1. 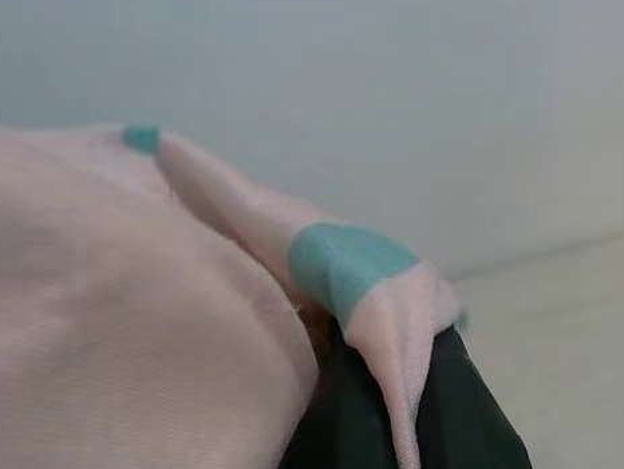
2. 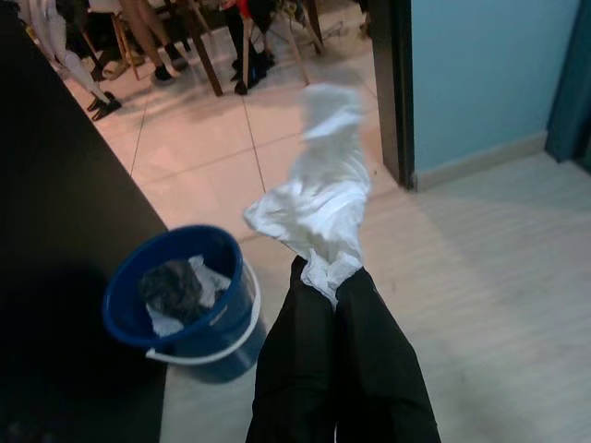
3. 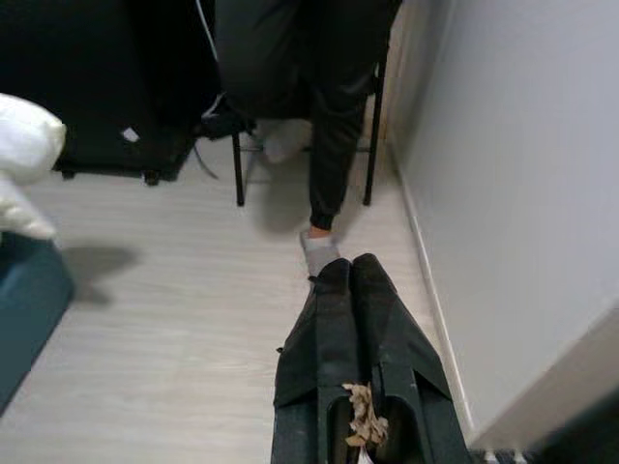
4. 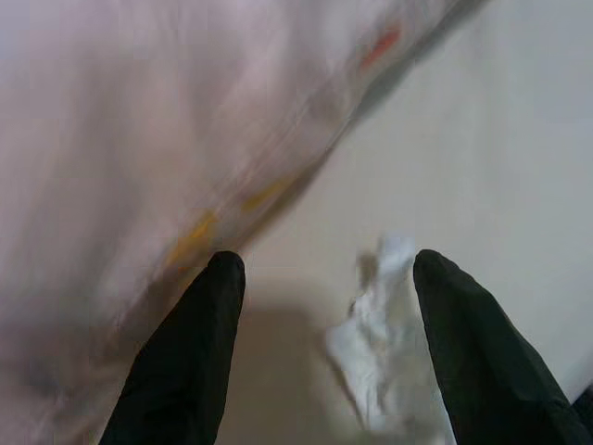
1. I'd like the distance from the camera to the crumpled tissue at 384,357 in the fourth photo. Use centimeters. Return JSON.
{"result_cm": 12.5}
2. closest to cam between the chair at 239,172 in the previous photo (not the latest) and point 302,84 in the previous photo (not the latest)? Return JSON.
{"result": "point 302,84 in the previous photo (not the latest)"}
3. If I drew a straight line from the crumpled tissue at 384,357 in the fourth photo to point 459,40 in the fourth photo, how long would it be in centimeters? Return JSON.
{"result_cm": 14.8}
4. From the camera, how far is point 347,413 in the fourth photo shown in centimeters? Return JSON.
{"result_cm": 12.2}
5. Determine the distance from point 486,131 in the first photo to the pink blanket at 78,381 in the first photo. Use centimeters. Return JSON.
{"result_cm": 86.9}
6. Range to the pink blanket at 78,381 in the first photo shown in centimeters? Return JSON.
{"result_cm": 6.7}
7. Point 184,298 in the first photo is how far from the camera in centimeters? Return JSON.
{"result_cm": 8.0}
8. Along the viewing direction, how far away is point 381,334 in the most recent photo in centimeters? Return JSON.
{"result_cm": 12.7}
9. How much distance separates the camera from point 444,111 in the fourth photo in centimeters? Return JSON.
{"result_cm": 16.3}
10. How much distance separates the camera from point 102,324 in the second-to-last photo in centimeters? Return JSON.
{"result_cm": 94.1}
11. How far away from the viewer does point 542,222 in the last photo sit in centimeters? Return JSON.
{"result_cm": 14.3}
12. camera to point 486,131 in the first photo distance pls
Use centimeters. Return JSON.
{"result_cm": 86.0}
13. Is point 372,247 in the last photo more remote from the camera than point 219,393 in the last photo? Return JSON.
{"result": true}
